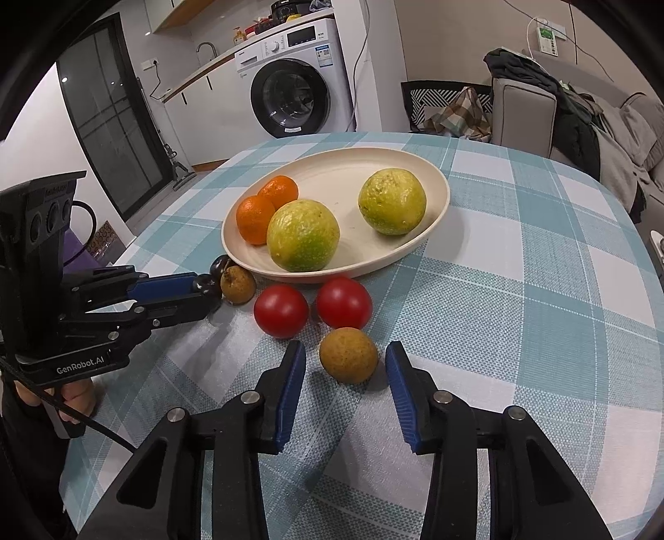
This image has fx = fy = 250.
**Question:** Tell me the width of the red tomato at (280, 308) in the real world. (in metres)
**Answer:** The red tomato at (280, 308) is approximately 0.031 metres in width.

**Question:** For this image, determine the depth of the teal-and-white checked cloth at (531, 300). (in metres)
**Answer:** Along the camera's viewing axis, the teal-and-white checked cloth at (531, 300) is 0.142 metres out.

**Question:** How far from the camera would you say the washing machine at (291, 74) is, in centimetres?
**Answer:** The washing machine at (291, 74) lies at roughly 98.4 centimetres from the camera.

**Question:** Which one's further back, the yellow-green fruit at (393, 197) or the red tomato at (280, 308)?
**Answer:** Of the yellow-green fruit at (393, 197) and the red tomato at (280, 308), the one sitting further away is the yellow-green fruit.

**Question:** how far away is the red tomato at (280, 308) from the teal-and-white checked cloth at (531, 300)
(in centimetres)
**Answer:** A straight line from the teal-and-white checked cloth at (531, 300) to the red tomato at (280, 308) would be 16.7 centimetres long.

